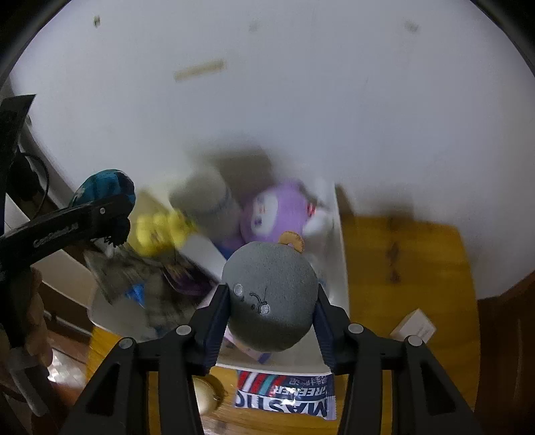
Rebuilding this photo as paper cutout layers, should the purple plush be placed in front of the grey round plush toy? no
Which of the grey round plush toy or the purple plush sits with a smaller gap to the image's upper border? the purple plush
